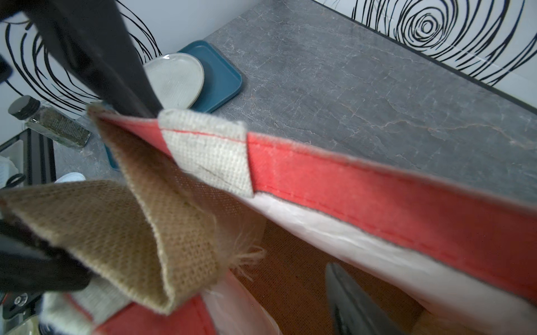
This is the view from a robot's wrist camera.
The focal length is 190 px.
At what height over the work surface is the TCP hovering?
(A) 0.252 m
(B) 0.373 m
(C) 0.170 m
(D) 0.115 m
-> (C) 0.170 m
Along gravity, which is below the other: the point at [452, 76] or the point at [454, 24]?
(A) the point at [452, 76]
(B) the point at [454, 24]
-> (A) the point at [452, 76]
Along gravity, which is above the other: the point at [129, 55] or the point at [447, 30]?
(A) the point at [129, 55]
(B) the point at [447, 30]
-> (A) the point at [129, 55]
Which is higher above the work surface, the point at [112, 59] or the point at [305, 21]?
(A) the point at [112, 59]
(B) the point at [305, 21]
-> (A) the point at [112, 59]
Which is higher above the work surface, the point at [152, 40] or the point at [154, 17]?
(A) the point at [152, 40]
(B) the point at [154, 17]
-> (B) the point at [154, 17]
